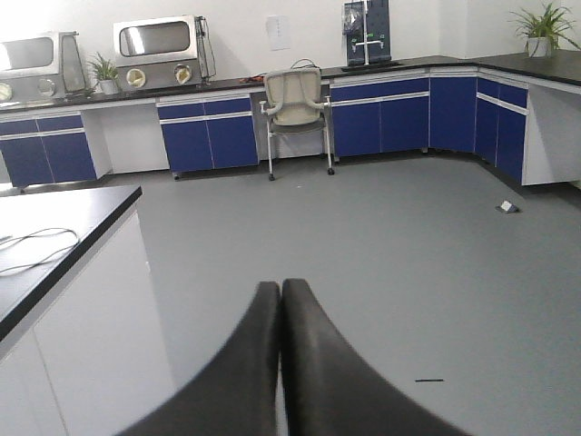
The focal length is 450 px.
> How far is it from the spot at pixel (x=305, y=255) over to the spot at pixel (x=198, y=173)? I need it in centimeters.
210.3 cm
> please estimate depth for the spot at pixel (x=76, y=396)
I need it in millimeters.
833 mm
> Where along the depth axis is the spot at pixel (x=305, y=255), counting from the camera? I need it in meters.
2.351 m
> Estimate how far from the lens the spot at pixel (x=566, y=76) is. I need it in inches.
89.2 in
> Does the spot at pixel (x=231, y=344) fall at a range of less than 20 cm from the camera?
Yes
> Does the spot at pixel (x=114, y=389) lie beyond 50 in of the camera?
No
